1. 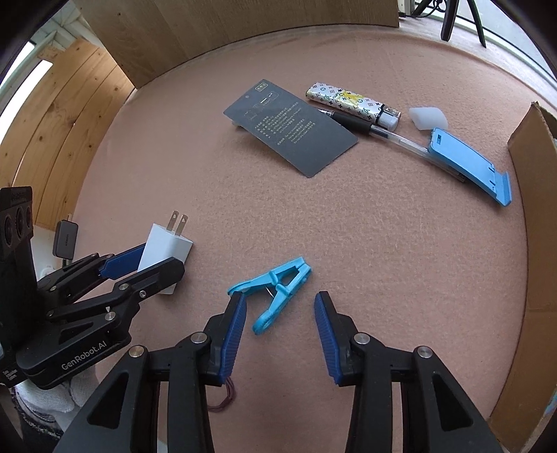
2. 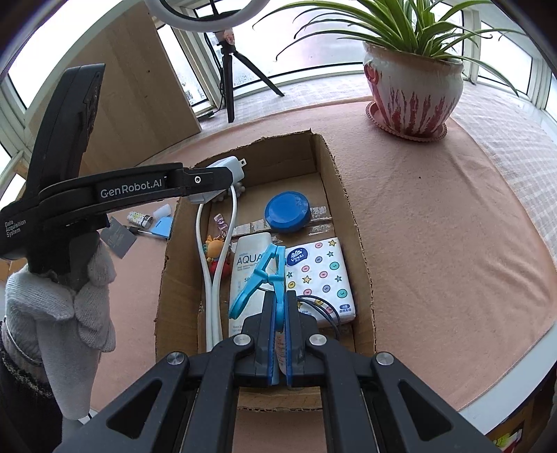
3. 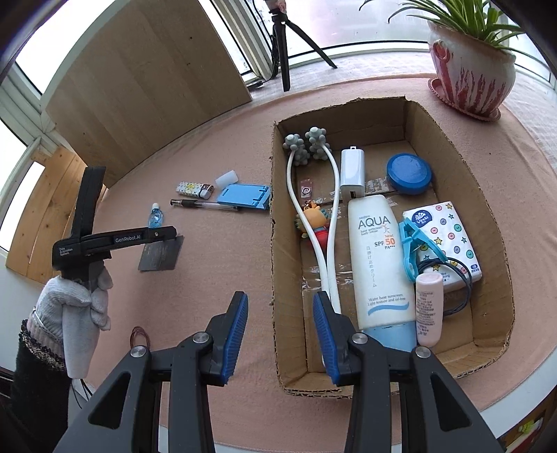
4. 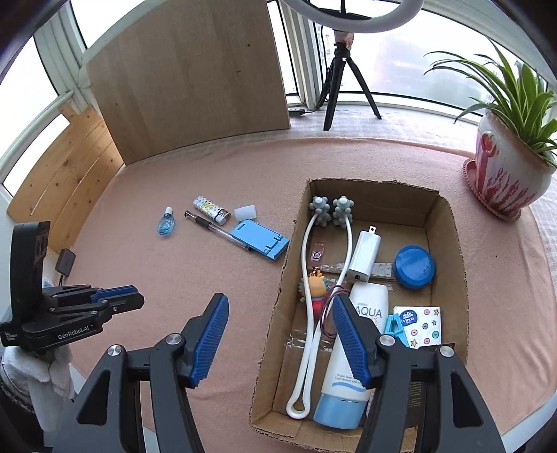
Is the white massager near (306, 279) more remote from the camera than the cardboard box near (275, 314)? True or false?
True

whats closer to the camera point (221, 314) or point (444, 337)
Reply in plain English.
Of point (444, 337) and point (221, 314), the one nearer the lens is point (221, 314).

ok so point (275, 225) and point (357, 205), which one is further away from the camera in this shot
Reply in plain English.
Of point (275, 225) and point (357, 205), the one farther from the camera is point (275, 225).

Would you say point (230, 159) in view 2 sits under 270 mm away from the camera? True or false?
True

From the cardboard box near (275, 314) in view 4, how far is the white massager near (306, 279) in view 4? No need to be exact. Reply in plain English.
Straight-line distance, the cardboard box near (275, 314) in view 4 to the white massager near (306, 279) in view 4: 54 mm.

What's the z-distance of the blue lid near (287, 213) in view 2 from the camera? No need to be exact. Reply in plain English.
As far as I can tell, the blue lid near (287, 213) in view 2 is 228 mm from the camera.

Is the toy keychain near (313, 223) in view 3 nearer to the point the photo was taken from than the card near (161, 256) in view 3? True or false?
True

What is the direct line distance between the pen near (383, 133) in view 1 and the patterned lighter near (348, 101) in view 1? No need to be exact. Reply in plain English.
The patterned lighter near (348, 101) in view 1 lies at a distance from the pen near (383, 133) in view 1 of about 40 mm.

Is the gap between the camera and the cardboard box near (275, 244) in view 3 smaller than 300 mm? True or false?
True

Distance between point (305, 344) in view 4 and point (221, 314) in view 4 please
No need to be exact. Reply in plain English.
As the crow flies, point (305, 344) in view 4 to point (221, 314) in view 4 is 112 mm.

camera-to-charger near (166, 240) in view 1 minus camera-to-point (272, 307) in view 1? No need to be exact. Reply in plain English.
Relative to point (272, 307) in view 1, the charger near (166, 240) in view 1 is further back by 23 mm.

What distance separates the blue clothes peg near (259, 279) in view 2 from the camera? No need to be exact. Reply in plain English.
The blue clothes peg near (259, 279) in view 2 is at a depth of 122 mm.

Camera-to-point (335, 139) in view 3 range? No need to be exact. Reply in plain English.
The distance between the camera and point (335, 139) in view 3 comes out to 233 mm.

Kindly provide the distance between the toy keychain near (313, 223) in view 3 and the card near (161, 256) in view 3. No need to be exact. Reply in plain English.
The segment joining the toy keychain near (313, 223) in view 3 and the card near (161, 256) in view 3 has a length of 233 mm.

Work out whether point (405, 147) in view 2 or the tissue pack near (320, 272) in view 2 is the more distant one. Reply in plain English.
Comparing the tissue pack near (320, 272) in view 2 and point (405, 147) in view 2, the more distant object is point (405, 147) in view 2.

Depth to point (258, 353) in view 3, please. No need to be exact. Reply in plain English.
From where the picture was taken, point (258, 353) in view 3 is about 186 mm away.

